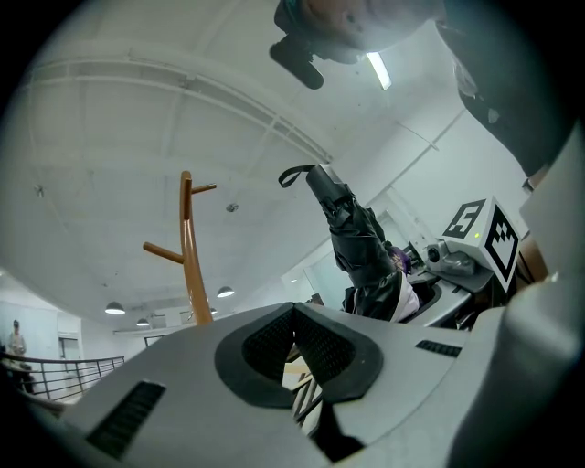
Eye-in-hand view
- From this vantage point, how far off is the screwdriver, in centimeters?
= Not in view
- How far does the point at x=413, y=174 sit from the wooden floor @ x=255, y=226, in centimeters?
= Not in frame
